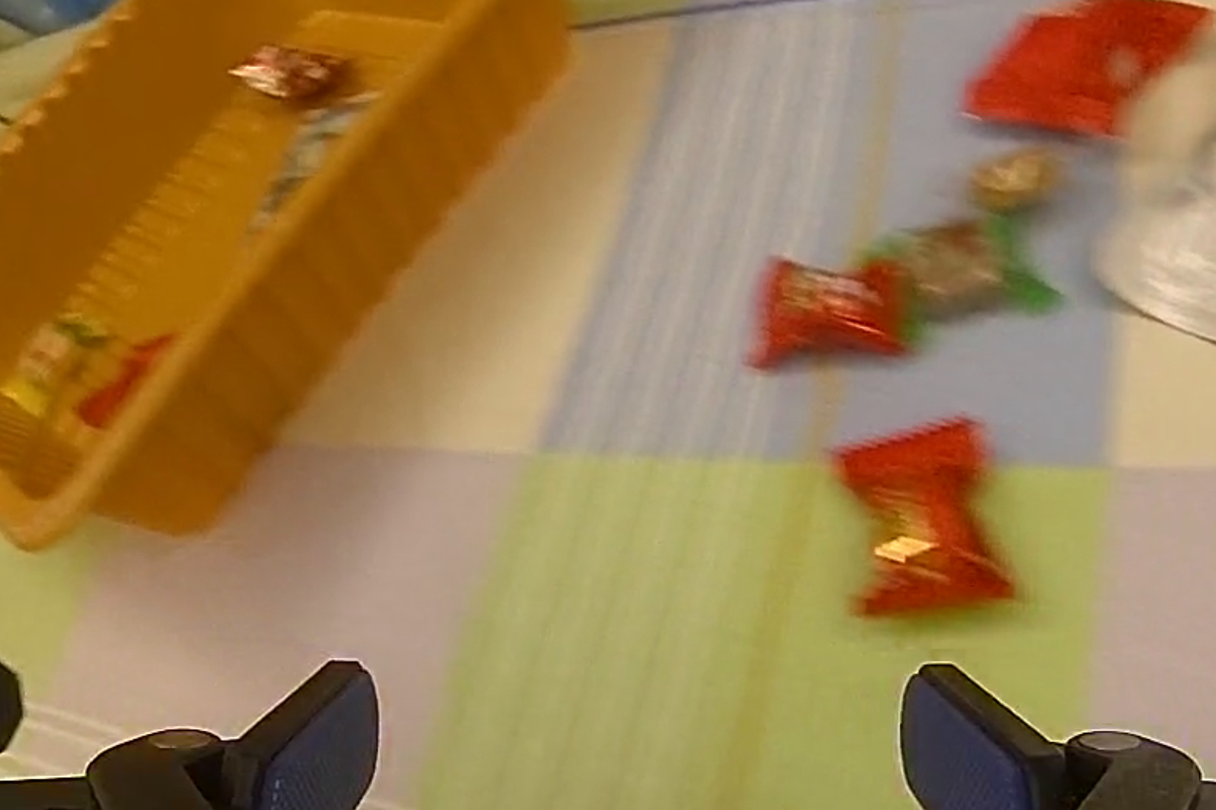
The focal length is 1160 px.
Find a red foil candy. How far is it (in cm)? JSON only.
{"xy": [810, 310], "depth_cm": 28.4}
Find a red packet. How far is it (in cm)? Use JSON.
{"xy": [931, 555], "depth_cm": 23.4}
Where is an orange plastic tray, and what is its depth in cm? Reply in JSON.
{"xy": [113, 205], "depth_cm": 44.3}
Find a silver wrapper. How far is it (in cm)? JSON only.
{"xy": [1215, 262], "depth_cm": 25.3}
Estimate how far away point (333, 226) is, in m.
0.326
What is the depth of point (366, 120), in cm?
31.1
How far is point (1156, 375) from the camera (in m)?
0.254
